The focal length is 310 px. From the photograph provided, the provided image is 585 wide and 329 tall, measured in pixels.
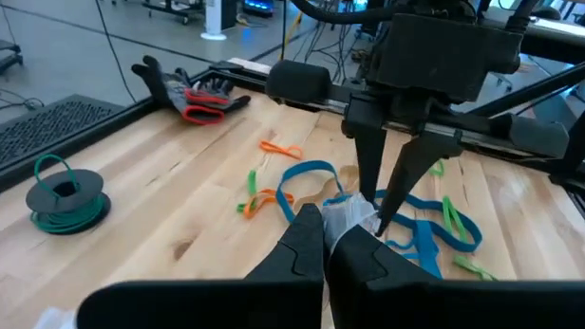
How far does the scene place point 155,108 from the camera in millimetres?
554

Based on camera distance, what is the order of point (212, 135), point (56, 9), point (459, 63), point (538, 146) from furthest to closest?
point (56, 9) > point (212, 135) > point (538, 146) > point (459, 63)

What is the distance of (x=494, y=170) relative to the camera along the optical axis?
0.55 meters

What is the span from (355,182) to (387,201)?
0.25 meters

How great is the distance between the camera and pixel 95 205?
1.092ft

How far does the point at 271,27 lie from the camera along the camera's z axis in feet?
14.04

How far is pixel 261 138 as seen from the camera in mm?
527

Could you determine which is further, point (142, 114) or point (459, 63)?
point (142, 114)

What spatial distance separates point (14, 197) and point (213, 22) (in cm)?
358.0

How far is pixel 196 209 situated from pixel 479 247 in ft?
1.17

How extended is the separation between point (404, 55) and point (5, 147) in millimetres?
815

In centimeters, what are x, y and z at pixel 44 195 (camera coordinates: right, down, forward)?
(-25.1, 3.2, 30.9)

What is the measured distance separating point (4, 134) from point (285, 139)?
0.64 metres

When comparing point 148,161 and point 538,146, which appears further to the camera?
point 148,161

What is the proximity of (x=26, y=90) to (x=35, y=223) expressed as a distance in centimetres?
238.6

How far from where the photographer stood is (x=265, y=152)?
0.49m

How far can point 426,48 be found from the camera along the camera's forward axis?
0.510 ft

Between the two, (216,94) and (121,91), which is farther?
(121,91)

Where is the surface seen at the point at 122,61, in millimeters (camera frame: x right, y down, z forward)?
(-1468, -896, 2661)

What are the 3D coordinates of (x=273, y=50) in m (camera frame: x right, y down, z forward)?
(-0.215, -1.254, 3.390)

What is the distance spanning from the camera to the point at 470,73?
0.15 metres

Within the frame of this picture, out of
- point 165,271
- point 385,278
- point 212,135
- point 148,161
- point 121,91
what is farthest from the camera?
point 121,91

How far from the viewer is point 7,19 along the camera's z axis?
309.8 centimetres
